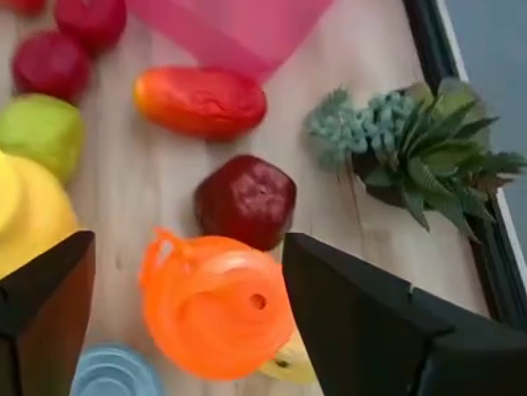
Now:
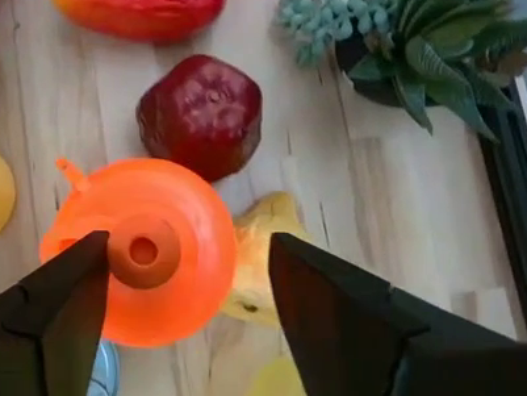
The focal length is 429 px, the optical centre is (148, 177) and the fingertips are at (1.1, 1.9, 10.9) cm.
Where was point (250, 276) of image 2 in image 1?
[287, 335]
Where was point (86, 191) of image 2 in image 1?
[189, 257]
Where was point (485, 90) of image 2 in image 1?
[469, 202]
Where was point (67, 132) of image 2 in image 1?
[132, 202]
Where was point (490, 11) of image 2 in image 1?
[470, 146]
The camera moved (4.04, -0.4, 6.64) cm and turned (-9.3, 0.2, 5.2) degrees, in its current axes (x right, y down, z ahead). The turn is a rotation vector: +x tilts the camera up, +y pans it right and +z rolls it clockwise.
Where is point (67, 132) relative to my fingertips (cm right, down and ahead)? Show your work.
Match in image 1: (132, 202)
Lens distortion: small
Without the rotation = (132, 202) rotated by (9.3, -0.2, -5.2) degrees = (130, 134)
Disparity in x = 130 − 67 = 63 px
Pixels from centre = 130 − 148 = -18 px
Depth = (focal length × move right − pixels from centre × move ahead) ÷ disparity = (429 × 4.04 − (-18) × 6.64) ÷ 63 = (1733.16 − (-119.52)) ÷ 63 = 1852.68 ÷ 63 = 29.4 cm
Right of the camera = (x − centre x) × depth ÷ focal length = (67 − 148) × 29.4 ÷ 429 = -5.6 cm
Down from the camera = (y − centre y) × depth ÷ focal length = (132 − 177) × 29.4 ÷ 429 = -3.1 cm
From the fingertips = (right, down, depth) − fingertips = (-5.6, -3.1, 29.4) − (1.1, 1.9, 10.9) = (-6.7, -5.0, 18.5) cm
Between the fingers? no
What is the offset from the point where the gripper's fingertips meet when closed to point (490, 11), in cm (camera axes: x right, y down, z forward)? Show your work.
Match in image 1: (470, 146)
Lens distortion: small
Without the rotation = (470, 146) rotated by (9.3, -0.2, -5.2) degrees = (470, 45)
Disparity in y = 45 − 11 = 34 px
Pixels from centre = 45 − 177 = -132 px
Depth = (focal length × move down − pixels from centre × move ahead) ÷ disparity = (429 × (-0.4) − (-132) × 6.64) ÷ 34 = (-171.6 − (-876.48)) ÷ 34 = 704.88 ÷ 34 = 20.7 cm
Right of the camera ≈ 16.7 cm
Down from the camera ≈ -8.1 cm
From the fingertips = (right, down, depth) − fingertips = (16.7, -8.1, 20.7) − (1.1, 1.9, 10.9) = (15.6, -10.0, 9.8) cm
Between the fingers? no
